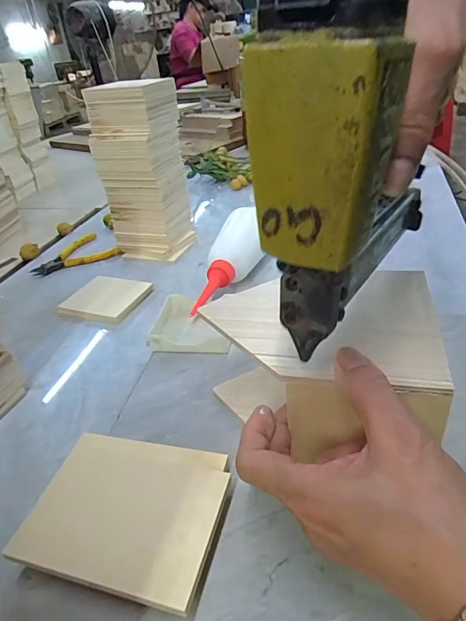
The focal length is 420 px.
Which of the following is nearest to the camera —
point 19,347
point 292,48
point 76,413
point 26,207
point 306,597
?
point 292,48

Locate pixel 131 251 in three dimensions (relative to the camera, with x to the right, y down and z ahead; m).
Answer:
(-0.141, -0.083, 0.579)

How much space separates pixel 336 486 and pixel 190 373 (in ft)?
0.649

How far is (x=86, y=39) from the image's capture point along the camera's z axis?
1.917m

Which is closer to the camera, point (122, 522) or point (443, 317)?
point (122, 522)

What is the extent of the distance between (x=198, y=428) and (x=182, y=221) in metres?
0.352

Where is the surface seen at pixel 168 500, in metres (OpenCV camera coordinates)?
(-0.037, 0.109, 0.240)

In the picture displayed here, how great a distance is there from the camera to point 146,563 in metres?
0.211

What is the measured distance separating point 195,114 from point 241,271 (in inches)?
32.22

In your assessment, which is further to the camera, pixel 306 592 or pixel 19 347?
pixel 19 347

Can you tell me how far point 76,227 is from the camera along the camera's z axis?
710 mm

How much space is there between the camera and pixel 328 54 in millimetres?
126

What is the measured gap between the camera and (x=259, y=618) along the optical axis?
0.204 meters

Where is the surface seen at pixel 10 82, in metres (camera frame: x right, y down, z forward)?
(-0.442, -0.453, 0.823)

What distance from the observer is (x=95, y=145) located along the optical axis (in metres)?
0.503

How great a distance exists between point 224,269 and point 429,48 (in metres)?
0.303

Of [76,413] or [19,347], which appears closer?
[76,413]

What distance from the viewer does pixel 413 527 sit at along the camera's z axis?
6.19 inches

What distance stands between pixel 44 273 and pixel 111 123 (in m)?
0.218

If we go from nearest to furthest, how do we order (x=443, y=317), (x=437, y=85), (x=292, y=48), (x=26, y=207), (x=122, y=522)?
(x=292, y=48)
(x=437, y=85)
(x=122, y=522)
(x=443, y=317)
(x=26, y=207)

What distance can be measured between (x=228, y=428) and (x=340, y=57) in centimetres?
24.4

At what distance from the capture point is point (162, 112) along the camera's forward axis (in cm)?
49.6

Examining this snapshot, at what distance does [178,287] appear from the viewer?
0.506 meters
